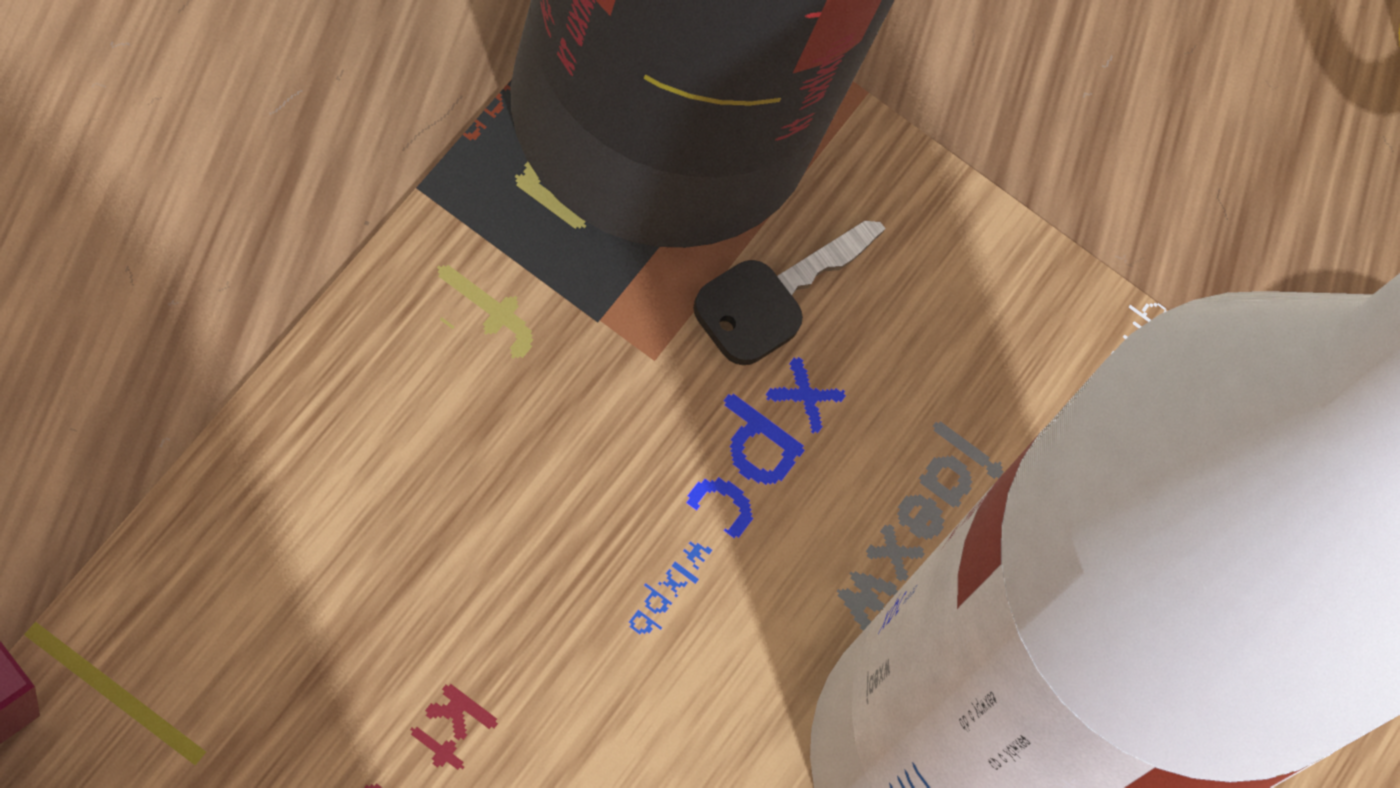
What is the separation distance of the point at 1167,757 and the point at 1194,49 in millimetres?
286

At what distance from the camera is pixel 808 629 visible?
0.615 m

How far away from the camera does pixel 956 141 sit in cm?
66.9

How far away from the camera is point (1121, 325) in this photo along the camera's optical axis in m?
0.658

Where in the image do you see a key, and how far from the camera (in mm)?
(769, 297), 639 mm

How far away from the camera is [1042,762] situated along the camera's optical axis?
483 mm

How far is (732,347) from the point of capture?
632mm

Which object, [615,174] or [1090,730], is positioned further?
[615,174]

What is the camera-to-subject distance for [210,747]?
0.580 meters

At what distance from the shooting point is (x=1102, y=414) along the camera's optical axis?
433 mm

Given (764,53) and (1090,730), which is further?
(764,53)

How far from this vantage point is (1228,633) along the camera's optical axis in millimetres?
415

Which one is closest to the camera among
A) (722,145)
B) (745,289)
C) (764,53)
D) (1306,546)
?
(1306,546)

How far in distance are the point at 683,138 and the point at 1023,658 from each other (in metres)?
0.171

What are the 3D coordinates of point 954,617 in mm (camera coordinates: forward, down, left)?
(494, 41, -47)

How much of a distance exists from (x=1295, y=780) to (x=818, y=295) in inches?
6.28

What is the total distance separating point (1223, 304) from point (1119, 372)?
0.067 feet

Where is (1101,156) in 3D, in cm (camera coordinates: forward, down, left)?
(67.6, -6.0, -10.1)
